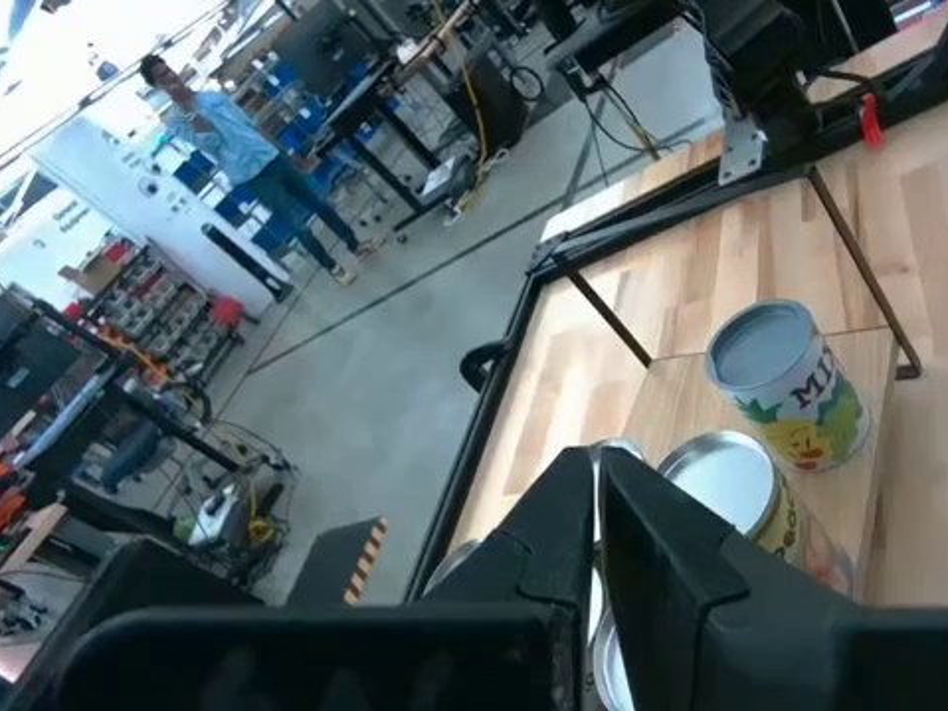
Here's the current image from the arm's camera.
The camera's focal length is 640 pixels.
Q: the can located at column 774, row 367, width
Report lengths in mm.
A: Around 57 millimeters.
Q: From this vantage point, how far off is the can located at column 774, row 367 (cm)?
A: Around 35.5 centimeters.
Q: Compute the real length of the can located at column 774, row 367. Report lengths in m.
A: Around 0.107 meters.
